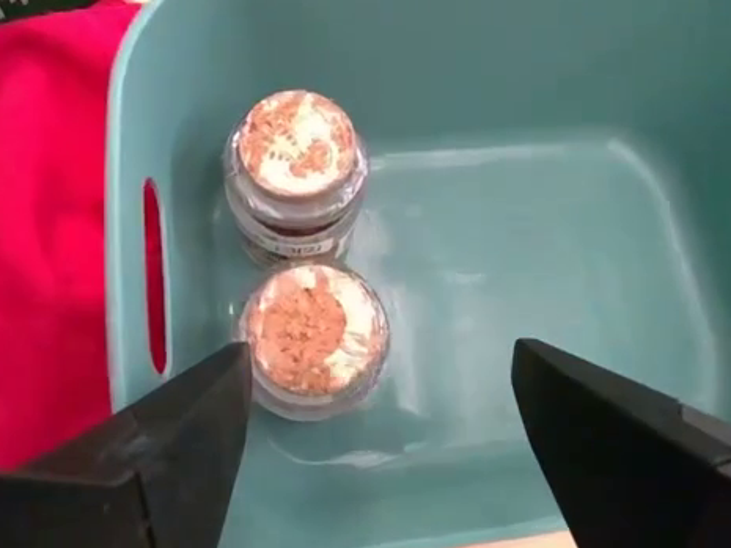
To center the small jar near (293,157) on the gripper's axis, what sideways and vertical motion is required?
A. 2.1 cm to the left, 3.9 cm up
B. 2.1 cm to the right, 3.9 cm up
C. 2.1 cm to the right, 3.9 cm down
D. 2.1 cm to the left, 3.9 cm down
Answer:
A. 2.1 cm to the left, 3.9 cm up
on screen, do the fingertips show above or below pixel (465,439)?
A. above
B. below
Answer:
A. above
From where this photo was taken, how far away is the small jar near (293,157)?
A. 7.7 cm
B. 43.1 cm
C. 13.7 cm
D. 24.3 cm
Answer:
C. 13.7 cm
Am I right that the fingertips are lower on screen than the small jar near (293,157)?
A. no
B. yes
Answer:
B. yes
